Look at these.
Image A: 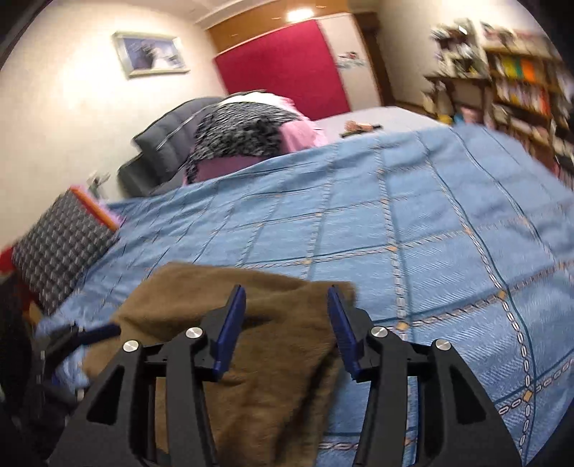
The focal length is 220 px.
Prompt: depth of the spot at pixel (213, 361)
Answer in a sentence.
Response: Seen from the camera, the spot at pixel (213, 361) lies at a depth of 65 millimeters.

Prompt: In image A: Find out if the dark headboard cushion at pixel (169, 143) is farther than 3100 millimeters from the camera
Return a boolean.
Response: false

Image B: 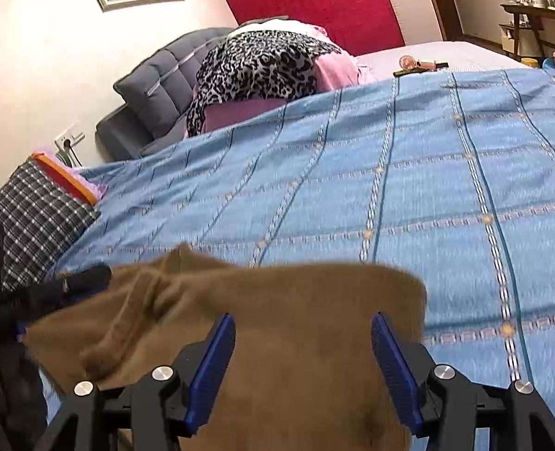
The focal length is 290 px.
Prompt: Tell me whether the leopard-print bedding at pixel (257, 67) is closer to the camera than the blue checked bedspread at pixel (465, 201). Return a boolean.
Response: false

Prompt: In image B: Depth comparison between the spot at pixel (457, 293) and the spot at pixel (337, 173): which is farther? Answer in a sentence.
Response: Seen from the camera, of the spot at pixel (457, 293) and the spot at pixel (337, 173) the further one is the spot at pixel (337, 173).

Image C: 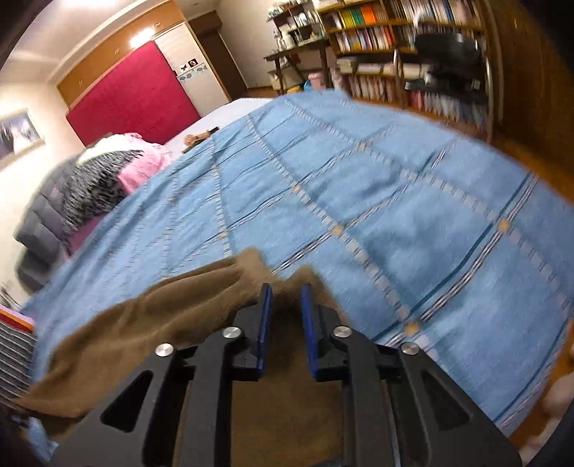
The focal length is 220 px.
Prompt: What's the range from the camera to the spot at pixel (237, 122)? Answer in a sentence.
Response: The camera sees the spot at pixel (237, 122) at a depth of 594 millimeters.

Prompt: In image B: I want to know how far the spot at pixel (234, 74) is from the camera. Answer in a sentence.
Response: The distance between the camera and the spot at pixel (234, 74) comes out to 1045 millimeters.

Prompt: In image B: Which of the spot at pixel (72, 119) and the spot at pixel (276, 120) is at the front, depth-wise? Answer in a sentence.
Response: Between the spot at pixel (276, 120) and the spot at pixel (72, 119), the nearer to the camera turns out to be the spot at pixel (276, 120).

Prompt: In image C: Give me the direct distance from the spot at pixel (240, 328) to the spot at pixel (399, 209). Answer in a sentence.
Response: The real-world distance between the spot at pixel (240, 328) and the spot at pixel (399, 209) is approximately 187 millimeters.

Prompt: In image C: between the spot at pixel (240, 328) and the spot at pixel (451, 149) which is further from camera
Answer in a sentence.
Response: Out of the spot at pixel (240, 328) and the spot at pixel (451, 149), the one further from the camera is the spot at pixel (451, 149).

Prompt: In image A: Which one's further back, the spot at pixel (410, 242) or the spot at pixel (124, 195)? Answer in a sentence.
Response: In terms of distance to the camera, between the spot at pixel (410, 242) and the spot at pixel (124, 195) the larger belongs to the spot at pixel (124, 195).

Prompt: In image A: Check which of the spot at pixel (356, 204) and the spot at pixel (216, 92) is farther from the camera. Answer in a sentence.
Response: Between the spot at pixel (216, 92) and the spot at pixel (356, 204), the one that lies farther from the camera is the spot at pixel (216, 92).

